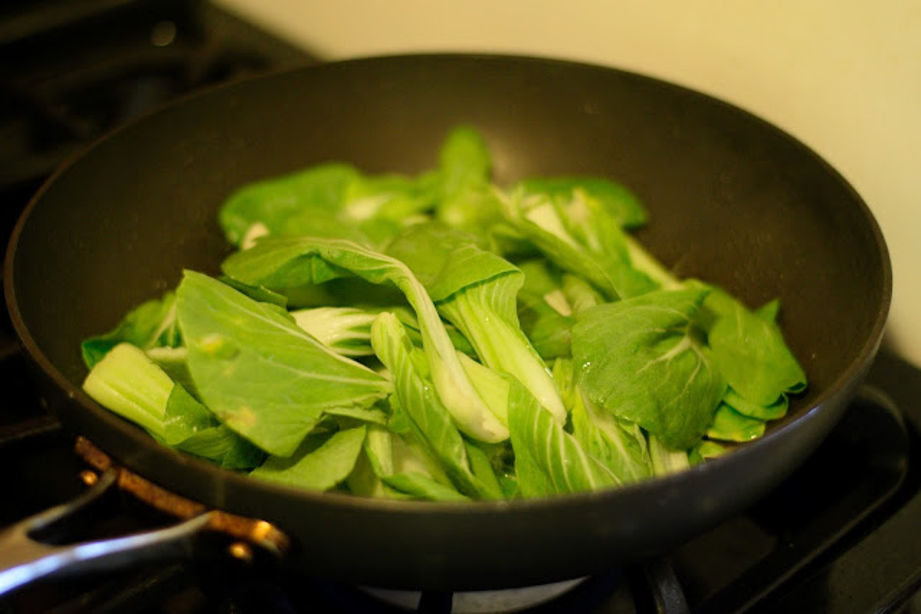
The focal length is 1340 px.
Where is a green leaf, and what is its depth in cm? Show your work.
Position in the image: (382, 272)
Edge pixels: (269, 237), (505, 430)
Apparent size = sqrt((505 - 269)^2 + (430 - 237)^2) = 305 px
True size ≈ 9.5 cm
Distance from the camera = focal length * true size / apparent size = 1340 * 9.5 / 305 = 41.7 cm
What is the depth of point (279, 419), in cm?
37.7
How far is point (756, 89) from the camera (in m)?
0.49
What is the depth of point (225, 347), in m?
0.38
